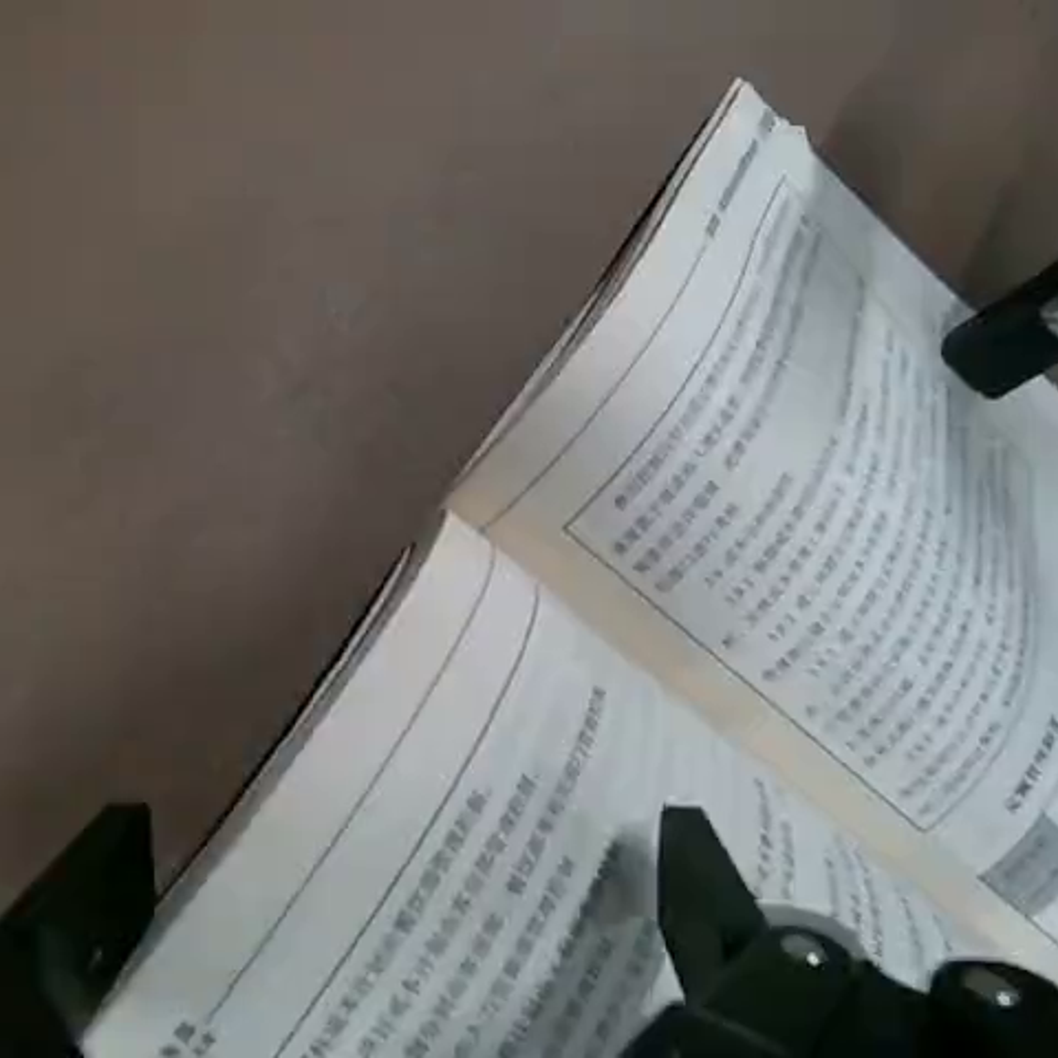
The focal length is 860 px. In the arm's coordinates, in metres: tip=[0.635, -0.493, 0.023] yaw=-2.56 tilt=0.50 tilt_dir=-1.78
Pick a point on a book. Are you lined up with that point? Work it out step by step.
Book: pixel (810, 594)
Going straight down, the gripper lands at: (412, 818)
Error right in the picture: about 0.091 m
Error up in the picture: about 0.046 m
Picture right, in the arm's axes = (cos(yaw), sin(yaw)) = (cos(-2.56), sin(-2.56)) = (-0.836, -0.549)
Picture up, in the arm's axes = (-sin(yaw), cos(yaw)) = (0.549, -0.836)
Move = error right * picture right + error up * picture up = 0.091 * (-0.836, -0.549) + 0.046 * (0.549, -0.836) = (-0.051, -0.088) m
Goal = tip + move = (0.635, -0.493) + (-0.051, -0.088) = (0.584, -0.581) m
Length of the move = sqrt((-0.051)^2 + (-0.088)^2) = 0.102 m
Lined up (within 0.02 m)? 0.102 >= 0.02, so no
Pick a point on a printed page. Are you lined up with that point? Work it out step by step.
Printed page: pixel (887, 567)
Going straight down, the gripper lands at: (412, 818)
Error right in the picture: about 0.113 m
Error up in the picture: about 0.053 m
Picture right, in the arm's axes = (cos(yaw), sin(yaw)) = (cos(-2.56), sin(-2.56)) = (-0.836, -0.549)
Picture up, in the arm's axes = (-sin(yaw), cos(yaw)) = (0.549, -0.836)
Move = error right * picture right + error up * picture up = 0.113 * (-0.836, -0.549) + 0.053 * (0.549, -0.836) = (-0.065, -0.106) m
Goal = tip + move = (0.635, -0.493) + (-0.065, -0.106) = (0.570, -0.599) m
Length of the move = sqrt((-0.065)^2 + (-0.106)^2) = 0.124 m
Lined up (within 0.02 m)? 0.124 >= 0.02, so no
